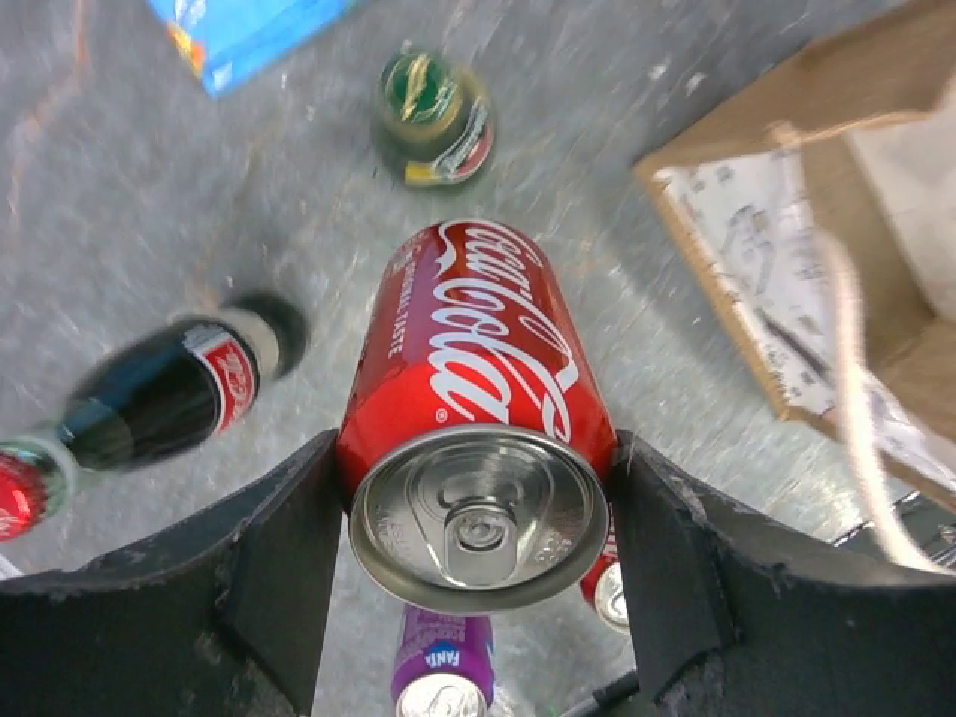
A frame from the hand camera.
Does the red cola can at <475, 447> have a width larger than 31 mm? Answer yes or no.

Yes

Measure the straight-line distance from the red cola can at <475, 447> to the purple can at <442, 678>. In millimeters, please.

290 mm

